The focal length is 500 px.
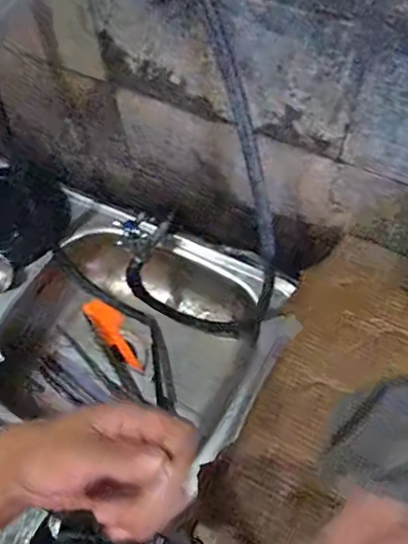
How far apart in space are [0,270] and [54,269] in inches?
3.41

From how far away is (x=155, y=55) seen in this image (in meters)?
0.577

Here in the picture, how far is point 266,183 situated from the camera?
0.623m

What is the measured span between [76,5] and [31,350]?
489mm

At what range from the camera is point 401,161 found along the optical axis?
0.521 metres

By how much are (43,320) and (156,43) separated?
0.459 metres

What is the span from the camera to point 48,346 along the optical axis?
2.658 feet

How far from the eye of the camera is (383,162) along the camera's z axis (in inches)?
20.87

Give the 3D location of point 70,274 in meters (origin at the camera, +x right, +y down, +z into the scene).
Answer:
(-0.228, 0.008, 0.850)

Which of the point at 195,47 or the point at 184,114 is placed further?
the point at 184,114

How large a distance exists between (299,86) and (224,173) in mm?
165

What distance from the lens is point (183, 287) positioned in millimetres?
856

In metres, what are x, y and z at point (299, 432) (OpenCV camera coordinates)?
(0.096, 0.163, 0.484)

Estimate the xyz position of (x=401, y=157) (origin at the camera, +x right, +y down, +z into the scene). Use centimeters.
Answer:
(20.1, -11.4, 51.6)

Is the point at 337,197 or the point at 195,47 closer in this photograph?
the point at 195,47

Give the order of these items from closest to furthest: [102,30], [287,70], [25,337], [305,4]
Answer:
[305,4]
[287,70]
[102,30]
[25,337]

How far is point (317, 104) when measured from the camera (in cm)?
52.2

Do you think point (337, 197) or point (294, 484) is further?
point (337, 197)

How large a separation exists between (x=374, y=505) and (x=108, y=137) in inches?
24.56

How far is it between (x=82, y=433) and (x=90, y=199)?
606mm

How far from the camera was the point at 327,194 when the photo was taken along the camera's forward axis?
1.972 feet

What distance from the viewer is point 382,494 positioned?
25.5 centimetres

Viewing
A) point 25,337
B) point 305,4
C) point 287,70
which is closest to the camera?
point 305,4
